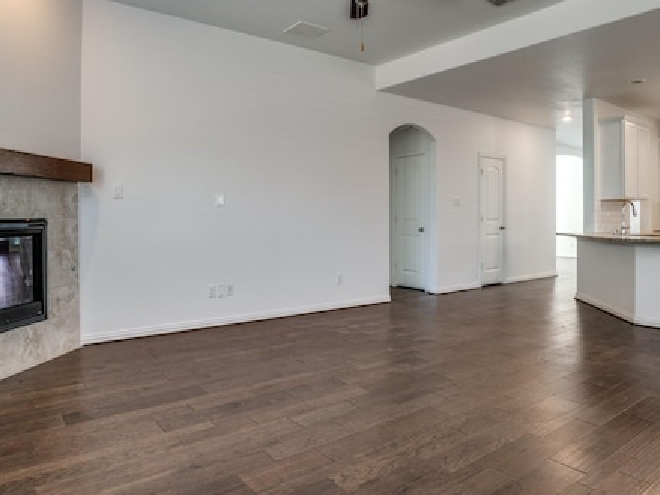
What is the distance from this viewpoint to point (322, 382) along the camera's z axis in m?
3.30

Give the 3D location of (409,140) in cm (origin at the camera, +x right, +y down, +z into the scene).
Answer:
(128, -172, 735)

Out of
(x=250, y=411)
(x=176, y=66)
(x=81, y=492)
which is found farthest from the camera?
(x=176, y=66)

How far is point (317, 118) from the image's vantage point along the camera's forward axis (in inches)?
217

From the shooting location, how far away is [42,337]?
3720 mm

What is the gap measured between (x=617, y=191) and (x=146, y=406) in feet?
21.2

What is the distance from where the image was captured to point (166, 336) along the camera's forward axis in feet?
14.7

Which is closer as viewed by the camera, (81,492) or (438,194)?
(81,492)

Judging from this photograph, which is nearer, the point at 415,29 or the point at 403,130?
the point at 415,29

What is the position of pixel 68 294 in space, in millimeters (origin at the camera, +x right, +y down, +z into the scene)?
(-2246, 394, 3985)

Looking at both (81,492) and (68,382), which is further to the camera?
(68,382)

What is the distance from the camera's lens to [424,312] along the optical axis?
574 cm

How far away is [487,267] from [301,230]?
384cm

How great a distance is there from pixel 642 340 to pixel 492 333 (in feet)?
4.48

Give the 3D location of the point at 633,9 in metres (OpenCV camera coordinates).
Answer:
(2.41, -1.89, 3.59)

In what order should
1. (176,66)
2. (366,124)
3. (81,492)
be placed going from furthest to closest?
(366,124), (176,66), (81,492)

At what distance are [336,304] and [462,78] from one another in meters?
3.13

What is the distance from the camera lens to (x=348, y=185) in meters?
5.84

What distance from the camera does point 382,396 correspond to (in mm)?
3061

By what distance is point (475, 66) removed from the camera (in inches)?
195

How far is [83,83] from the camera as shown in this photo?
403 centimetres

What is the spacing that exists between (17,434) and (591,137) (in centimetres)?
699

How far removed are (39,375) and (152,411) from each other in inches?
48.2
